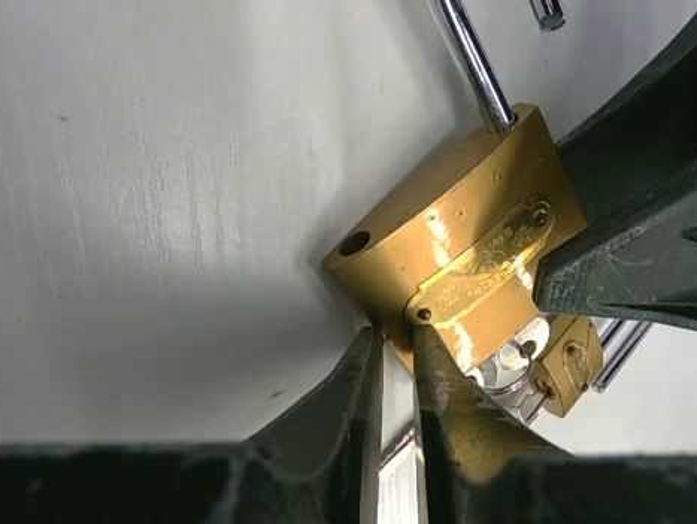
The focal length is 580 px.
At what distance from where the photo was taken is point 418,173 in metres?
0.150

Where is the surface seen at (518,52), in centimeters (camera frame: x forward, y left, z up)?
(16.6, -5.0, 6.1)

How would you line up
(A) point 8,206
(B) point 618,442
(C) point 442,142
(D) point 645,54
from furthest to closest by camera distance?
(B) point 618,442 > (D) point 645,54 > (C) point 442,142 > (A) point 8,206

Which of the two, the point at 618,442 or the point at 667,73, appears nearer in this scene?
the point at 667,73

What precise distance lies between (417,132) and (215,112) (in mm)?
53

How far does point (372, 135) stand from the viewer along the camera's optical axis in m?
0.144

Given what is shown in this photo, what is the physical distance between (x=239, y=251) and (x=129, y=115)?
35 mm

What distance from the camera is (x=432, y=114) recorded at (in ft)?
0.501

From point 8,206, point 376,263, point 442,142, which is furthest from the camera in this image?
point 442,142

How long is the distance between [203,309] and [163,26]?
0.057m

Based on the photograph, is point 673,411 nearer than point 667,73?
No

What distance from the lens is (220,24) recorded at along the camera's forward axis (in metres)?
0.120

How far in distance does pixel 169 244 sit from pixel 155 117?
0.082 feet

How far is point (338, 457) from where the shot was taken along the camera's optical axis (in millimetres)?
70

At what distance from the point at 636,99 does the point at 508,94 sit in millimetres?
36

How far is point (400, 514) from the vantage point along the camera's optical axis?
17.1 centimetres

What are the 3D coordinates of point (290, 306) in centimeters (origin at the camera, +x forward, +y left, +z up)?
(13.9, 1.3, -1.1)

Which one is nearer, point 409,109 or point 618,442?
point 409,109

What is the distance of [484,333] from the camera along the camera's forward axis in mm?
151

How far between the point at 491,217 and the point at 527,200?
12 mm

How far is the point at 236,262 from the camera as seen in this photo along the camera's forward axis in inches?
5.14

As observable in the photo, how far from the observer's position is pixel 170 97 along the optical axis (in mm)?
117

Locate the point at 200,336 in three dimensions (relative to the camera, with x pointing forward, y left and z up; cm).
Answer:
(12.9, 3.1, -1.6)
